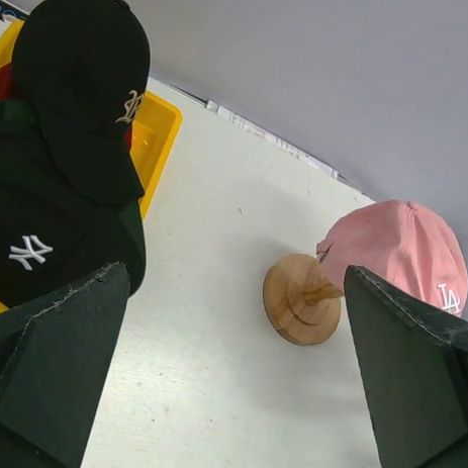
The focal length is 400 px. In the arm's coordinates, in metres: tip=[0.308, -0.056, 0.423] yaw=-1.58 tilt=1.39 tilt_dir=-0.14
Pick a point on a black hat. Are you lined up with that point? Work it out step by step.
Black hat: at (80, 56)
Where the gripper would land, going straight down: (48, 375)
Error right in the picture ≈ -0.064 m, ignoring height (the point only appears right of the landing spot because of the viewpoint)
Error up in the picture ≈ 0.281 m
Picture right, in the arm's axes = (cos(yaw), sin(yaw)) = (cos(-1.58), sin(-1.58)) = (-0.009, -1.000)
Picture up, in the arm's axes = (-sin(yaw), cos(yaw)) = (1.000, -0.009)
Move = error right · picture right + error up · picture up = -0.064 · (-0.009, -1.000) + 0.281 · (1.000, -0.009) = (0.282, 0.061) m
New position = tip + move = (0.308, -0.056) + (0.282, 0.061) = (0.590, 0.005) m
Distance to move = √(0.282² + 0.061²) = 0.289 m
Lined up (within 0.02 m)? 0.289 ≥ 0.02, so no
